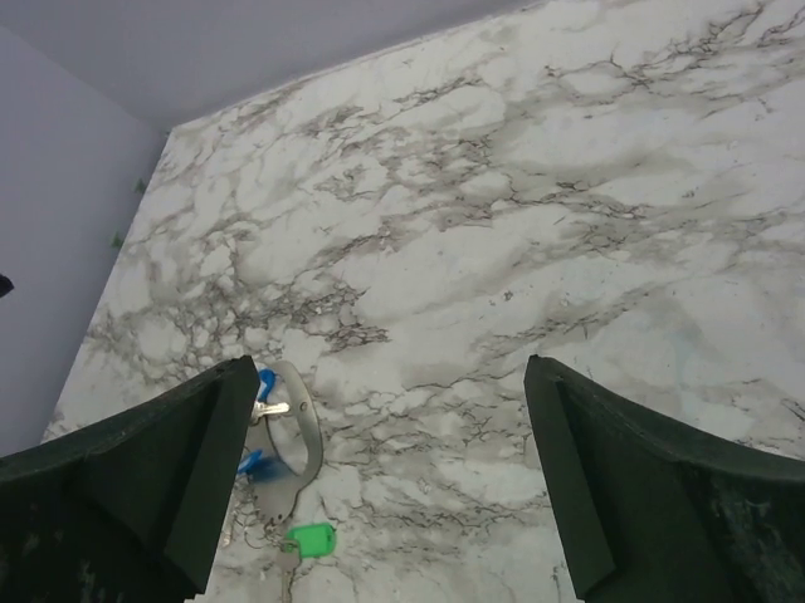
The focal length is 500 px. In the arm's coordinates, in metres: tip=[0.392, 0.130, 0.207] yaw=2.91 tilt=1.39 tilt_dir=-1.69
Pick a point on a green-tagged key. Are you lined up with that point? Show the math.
Green-tagged key: at (317, 537)
Where the gripper would land if lowered vertically: (569, 463)
Offset right in the picture: about -0.194 m
Offset up in the picture: about -0.033 m
Picture right, in the arm's axes = (cos(yaw), sin(yaw)) = (cos(2.91), sin(2.91)) = (-0.973, 0.230)
Picture up, in the arm's axes = (-sin(yaw), cos(yaw)) = (-0.230, -0.973)
Move = offset right * picture right + offset up * picture up = -0.194 * (-0.973, 0.230) + (-0.033) * (-0.230, -0.973) = (0.196, -0.013) m
New position = tip + move = (0.392, 0.130) + (0.196, -0.013) = (0.588, 0.117) m
Length of the move = sqrt(0.196^2 + (-0.013)^2) = 0.196 m
Lined up (within 0.02 m)? 0.196 >= 0.02, so no
